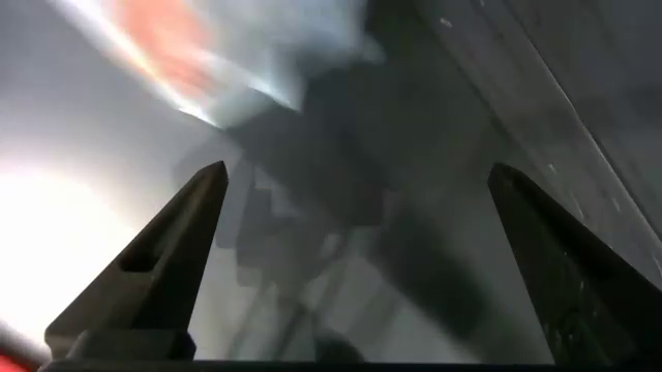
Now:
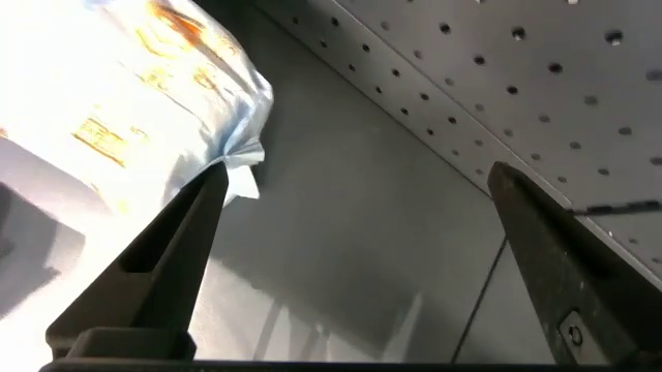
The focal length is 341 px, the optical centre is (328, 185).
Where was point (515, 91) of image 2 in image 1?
out of view
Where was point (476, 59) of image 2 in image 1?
out of view
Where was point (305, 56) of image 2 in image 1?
out of view
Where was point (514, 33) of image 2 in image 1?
out of view
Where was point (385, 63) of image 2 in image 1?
out of view
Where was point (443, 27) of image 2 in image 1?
out of view
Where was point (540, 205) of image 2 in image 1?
on the gripper
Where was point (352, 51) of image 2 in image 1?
out of view
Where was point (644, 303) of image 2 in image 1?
on the gripper
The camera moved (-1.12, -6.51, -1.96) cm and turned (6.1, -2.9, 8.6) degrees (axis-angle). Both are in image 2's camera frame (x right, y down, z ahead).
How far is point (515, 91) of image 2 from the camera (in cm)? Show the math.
Same point in image 1: out of view, so can't triangulate
Depth: about 18.7 cm
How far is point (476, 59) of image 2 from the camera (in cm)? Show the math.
Same point in image 1: out of view, so can't triangulate
Depth: about 18.6 cm
